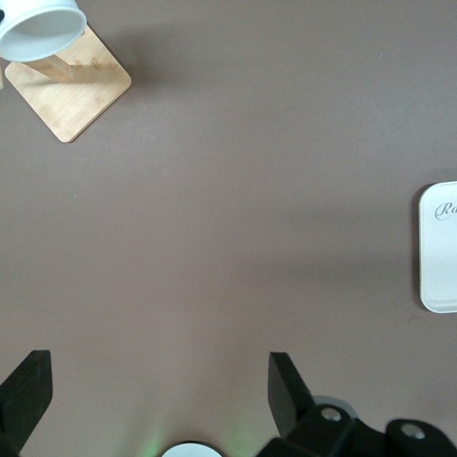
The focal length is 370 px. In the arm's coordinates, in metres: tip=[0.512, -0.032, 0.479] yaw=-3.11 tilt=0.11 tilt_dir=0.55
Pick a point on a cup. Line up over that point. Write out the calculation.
Cup: at (30, 30)
Spot straight below the gripper: (204, 228)
Gap right in the picture: about -0.152 m
Gap up in the picture: about 0.227 m
Picture right, in the arm's axes = (cos(yaw), sin(yaw)) = (cos(-3.11), sin(-3.11)) = (-1.000, -0.032)
Picture up, in the arm's axes = (-sin(yaw), cos(yaw)) = (0.032, -1.000)
Move = gap right * picture right + gap up * picture up = -0.152 * (-1.000, -0.032) + 0.227 * (0.032, -1.000) = (0.159, -0.222) m
Goal = tip + move = (0.512, -0.032) + (0.159, -0.222) = (0.671, -0.254) m
Length of the move = sqrt(0.159^2 + (-0.222)^2) = 0.273 m
Lined up to begin with (within 0.02 m)? 0.273 >= 0.02, so no
